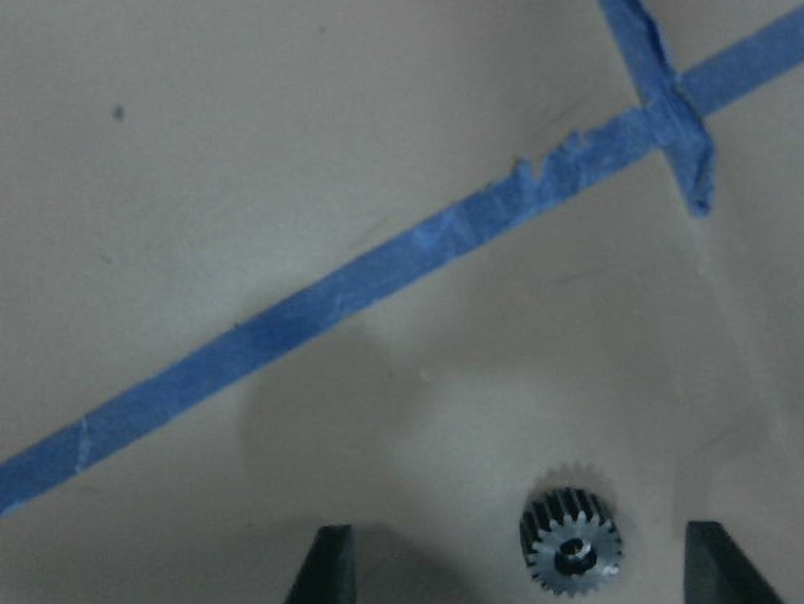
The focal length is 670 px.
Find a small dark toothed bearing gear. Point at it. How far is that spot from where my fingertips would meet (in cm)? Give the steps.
Where the fingertips would meet: at (516, 549), depth ≈ 16.0 cm
Small dark toothed bearing gear: at (571, 541), depth ≈ 15.0 cm
Ahead = object depth - fingertip depth = 15.0 - 16.0 = -1.0 cm
Right of the fingertips ≈ 1.1 cm
Down from the fingertips ≈ -0.6 cm
Distance = √(ahead² + right² + down²) = √((-1.0)² + 1.1² + (-0.6)²) = 1.6 cm
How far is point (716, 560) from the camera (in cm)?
13.1
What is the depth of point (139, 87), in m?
0.124
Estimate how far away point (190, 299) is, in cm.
13.5
